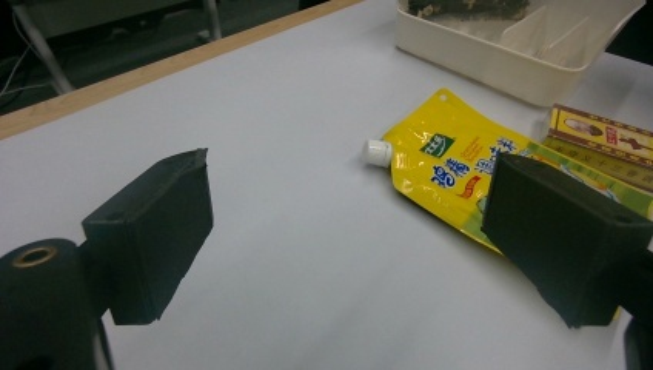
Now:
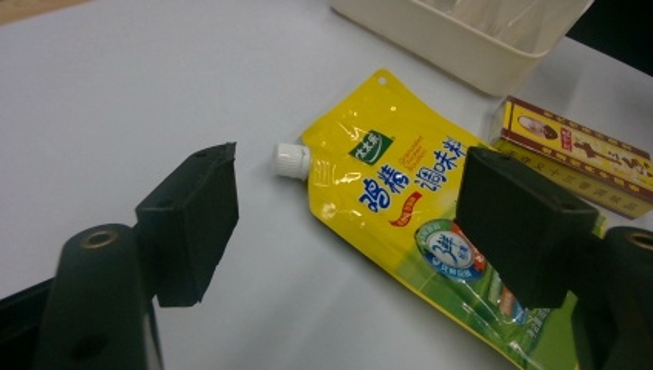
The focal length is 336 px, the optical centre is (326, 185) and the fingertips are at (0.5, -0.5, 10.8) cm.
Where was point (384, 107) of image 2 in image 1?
[446, 117]
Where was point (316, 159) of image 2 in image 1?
[395, 153]
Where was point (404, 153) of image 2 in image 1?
[464, 149]
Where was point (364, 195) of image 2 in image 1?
[434, 177]
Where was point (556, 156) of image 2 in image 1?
[602, 148]
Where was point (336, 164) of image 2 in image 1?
[410, 156]
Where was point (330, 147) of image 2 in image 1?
[405, 145]
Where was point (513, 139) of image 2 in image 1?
[560, 136]
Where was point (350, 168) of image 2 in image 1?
[421, 159]
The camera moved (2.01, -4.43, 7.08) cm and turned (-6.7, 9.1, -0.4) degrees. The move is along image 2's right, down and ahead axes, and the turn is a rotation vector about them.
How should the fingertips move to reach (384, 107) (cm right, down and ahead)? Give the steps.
Same point in image 1: (446, 117)
Lens distortion: small
With the camera's turn undone = (446, 117) rotated by (6.7, -9.1, 0.4) degrees = (392, 79)
Parallax in y = 79 − 107 = -28 px
Pixels from centre = 79 − 185 = -106 px
Depth = (focal length × move down − pixels from centre × move ahead) ÷ parallax = (336 × (-4.43) − (-106) × 7.08) ÷ (-28) = (-1488.48 − (-750.48)) ÷ (-28) = -738 ÷ (-28) = 26.4 cm
Right of the camera = (x − centre x) × depth ÷ focal length = (384 − 326) × 26.4 ÷ 336 = 4.6 cm
Down from the camera = (y − centre y) × depth ÷ focal length = (107 − 185) × 26.4 ÷ 336 = -6.1 cm
From the fingertips = (right, down, depth) − fingertips = (4.6, -6.1, 26.4) − (0.5, -0.5, 10.8) = (4.1, -5.6, 15.6) cm
Between the fingers? no
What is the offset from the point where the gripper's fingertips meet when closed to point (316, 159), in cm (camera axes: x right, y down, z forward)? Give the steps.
Same point in image 1: (395, 153)
Lens distortion: small
With the camera's turn undone = (395, 153) rotated by (6.7, -9.1, 0.4) degrees = (342, 114)
Parallax in y = 114 − 159 = -45 px
Pixels from centre = 114 − 185 = -71 px
Depth = (focal length × move down − pixels from centre × move ahead) ÷ parallax = (336 × (-4.43) − (-71) × 7.08) ÷ (-45) = (-1488.48 − (-502.68)) ÷ (-45) = -985.8 ÷ (-45) = 21.9 cm
Right of the camera = (x − centre x) × depth ÷ focal length = (316 − 326) × 21.9 ÷ 336 = -0.7 cm
Down from the camera = (y − centre y) × depth ÷ focal length = (159 − 185) × 21.9 ÷ 336 = -1.7 cm
From the fingertips = (right, down, depth) − fingertips = (-0.7, -1.7, 21.9) − (0.5, -0.5, 10.8) = (-1.2, -1.2, 11.1) cm
Between the fingers? no
